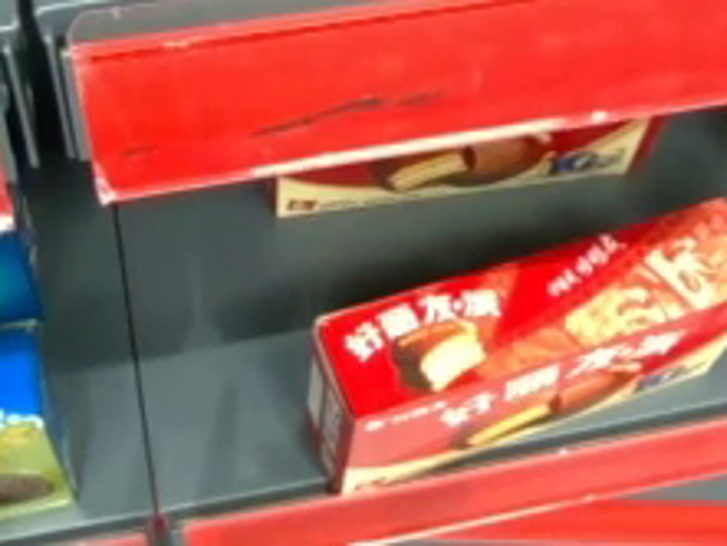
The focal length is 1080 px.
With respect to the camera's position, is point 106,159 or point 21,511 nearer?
point 106,159

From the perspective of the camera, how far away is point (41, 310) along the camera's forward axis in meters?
0.558

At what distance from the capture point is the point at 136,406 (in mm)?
569

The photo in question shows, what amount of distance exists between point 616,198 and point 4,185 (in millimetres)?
482

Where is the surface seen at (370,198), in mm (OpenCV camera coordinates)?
(2, -45, 631)

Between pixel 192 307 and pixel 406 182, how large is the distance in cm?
14.3

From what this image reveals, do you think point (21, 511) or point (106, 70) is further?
point (21, 511)

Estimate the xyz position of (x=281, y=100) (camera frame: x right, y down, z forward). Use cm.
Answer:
(-1.8, -3.7, 22.7)

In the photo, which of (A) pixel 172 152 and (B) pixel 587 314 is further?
(B) pixel 587 314

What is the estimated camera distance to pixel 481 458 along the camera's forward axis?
0.572 metres

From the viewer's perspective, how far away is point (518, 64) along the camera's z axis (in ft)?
0.778

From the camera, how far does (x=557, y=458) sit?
1.906 feet

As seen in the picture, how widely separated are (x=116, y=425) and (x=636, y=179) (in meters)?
0.336

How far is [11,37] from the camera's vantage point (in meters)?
0.208

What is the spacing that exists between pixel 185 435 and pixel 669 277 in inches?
10.02

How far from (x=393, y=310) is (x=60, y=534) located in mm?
202

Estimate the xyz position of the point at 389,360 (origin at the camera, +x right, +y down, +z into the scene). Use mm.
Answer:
(10, 38, 488)

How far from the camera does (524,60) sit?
0.778 feet

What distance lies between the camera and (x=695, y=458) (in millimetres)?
603

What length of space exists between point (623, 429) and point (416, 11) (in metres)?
0.408

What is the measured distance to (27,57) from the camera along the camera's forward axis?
0.220 m
